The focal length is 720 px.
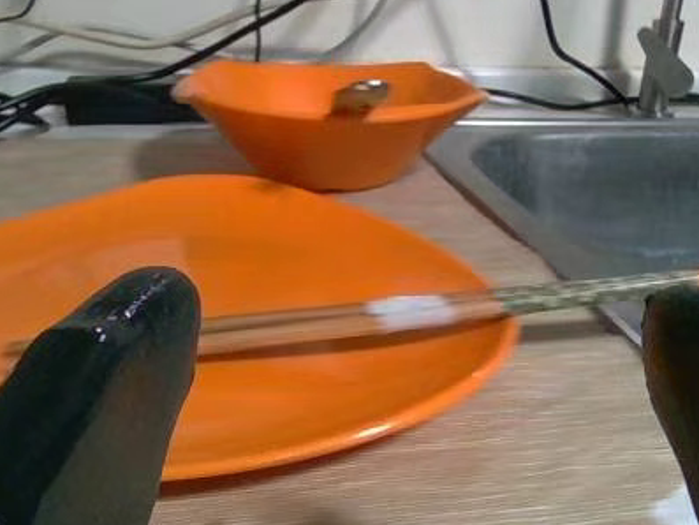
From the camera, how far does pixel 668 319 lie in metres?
0.09

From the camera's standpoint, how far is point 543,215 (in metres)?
0.62

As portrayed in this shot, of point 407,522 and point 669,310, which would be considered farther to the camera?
point 407,522

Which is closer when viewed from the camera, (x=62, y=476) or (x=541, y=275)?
(x=62, y=476)

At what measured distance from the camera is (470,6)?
2.130 feet

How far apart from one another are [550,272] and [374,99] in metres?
0.12

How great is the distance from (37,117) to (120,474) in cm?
50.9

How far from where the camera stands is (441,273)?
0.28m

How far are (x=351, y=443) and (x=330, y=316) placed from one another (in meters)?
0.06

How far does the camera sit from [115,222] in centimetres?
33.1

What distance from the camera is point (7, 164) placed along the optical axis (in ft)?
1.49

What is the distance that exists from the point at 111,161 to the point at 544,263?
29.1 cm

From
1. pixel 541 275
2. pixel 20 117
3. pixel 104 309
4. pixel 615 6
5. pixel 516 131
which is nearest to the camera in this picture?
pixel 104 309

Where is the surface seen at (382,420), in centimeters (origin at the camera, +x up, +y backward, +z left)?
(-3.9, -17.9, -0.8)

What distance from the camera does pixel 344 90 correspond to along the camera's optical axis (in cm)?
33.5

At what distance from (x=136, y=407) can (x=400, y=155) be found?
0.34m

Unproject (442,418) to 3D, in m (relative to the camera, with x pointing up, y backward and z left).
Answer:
(-0.045, -0.206, -0.027)

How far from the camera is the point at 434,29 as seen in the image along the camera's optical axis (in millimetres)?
652

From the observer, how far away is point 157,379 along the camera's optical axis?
8.6cm

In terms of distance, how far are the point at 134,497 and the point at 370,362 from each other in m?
0.15

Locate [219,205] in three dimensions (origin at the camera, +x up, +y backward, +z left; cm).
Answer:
(2.8, -35.5, 6.4)

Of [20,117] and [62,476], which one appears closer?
[62,476]

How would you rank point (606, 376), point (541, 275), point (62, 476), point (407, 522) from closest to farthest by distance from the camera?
point (62, 476) < point (407, 522) < point (606, 376) < point (541, 275)
